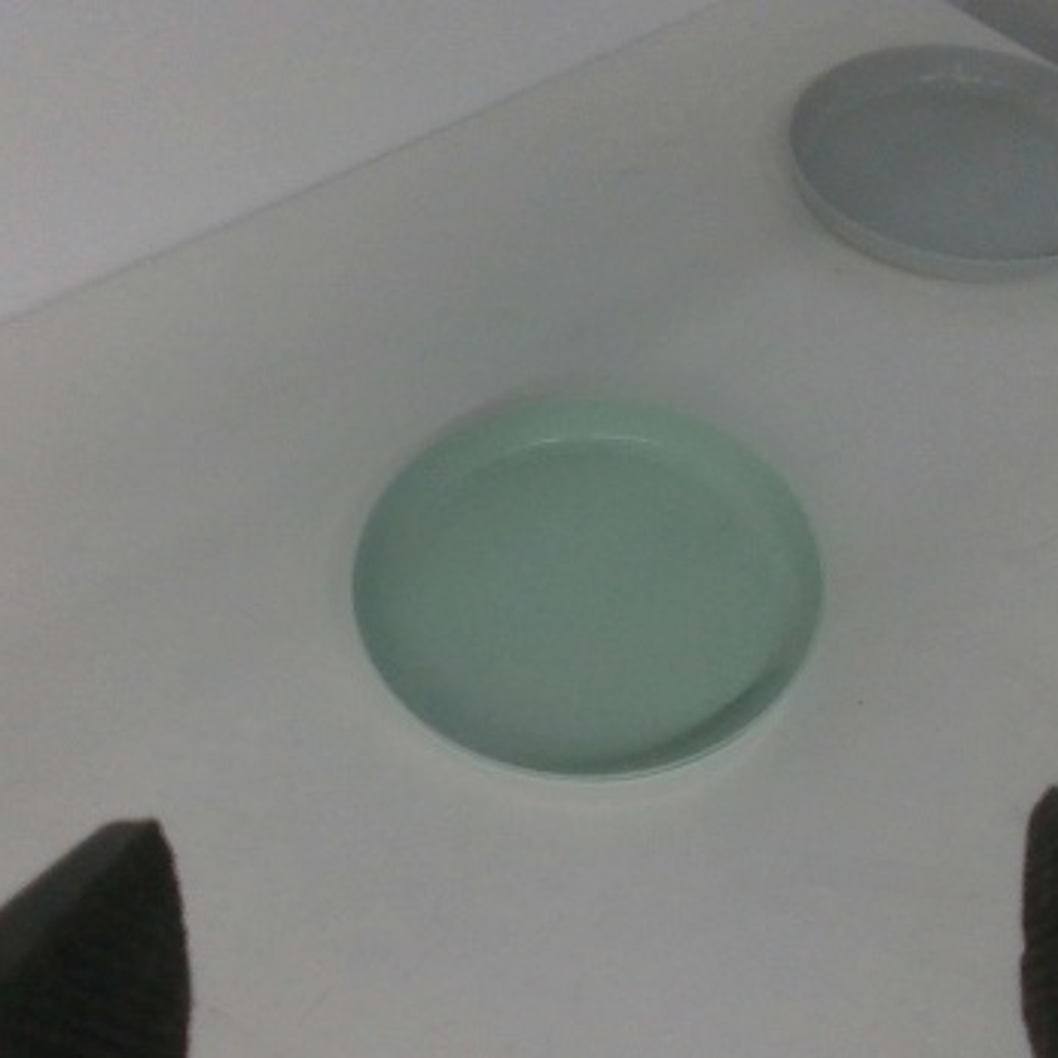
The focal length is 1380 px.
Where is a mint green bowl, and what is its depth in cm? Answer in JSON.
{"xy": [586, 565], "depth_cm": 57.7}
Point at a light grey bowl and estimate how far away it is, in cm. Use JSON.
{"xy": [968, 157], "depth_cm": 74.8}
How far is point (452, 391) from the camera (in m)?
0.644
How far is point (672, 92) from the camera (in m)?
0.793
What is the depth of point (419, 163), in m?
0.754
